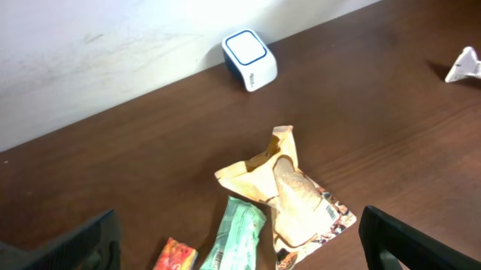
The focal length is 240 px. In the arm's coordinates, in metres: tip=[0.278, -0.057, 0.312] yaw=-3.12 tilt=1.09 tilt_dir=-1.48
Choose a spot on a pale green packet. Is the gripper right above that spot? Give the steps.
Pale green packet: at (231, 256)
Going straight down, the gripper lands: below the picture
Offset right in the picture ~ -0.048 m
Offset up in the picture ~ 0.037 m
Picture right, in the arm's axes = (cos(yaw), sin(yaw)) = (cos(-3.12), sin(-3.12)) = (-1.000, -0.022)
Picture up, in the arm's axes = (-sin(yaw), cos(yaw)) = (0.022, -1.000)
Move = offset right * picture right + offset up * picture up = -0.048 * (-1.000, -0.022) + 0.037 * (0.022, -1.000) = (0.049, -0.036) m
Target = tip + move = (0.278, -0.057) + (0.049, -0.036) = (0.327, -0.093) m
Length of the move = sqrt(0.049**2 + (-0.036)**2) = 0.061 m
Lined up (within 0.02 m)? 0.061 >= 0.02, so no
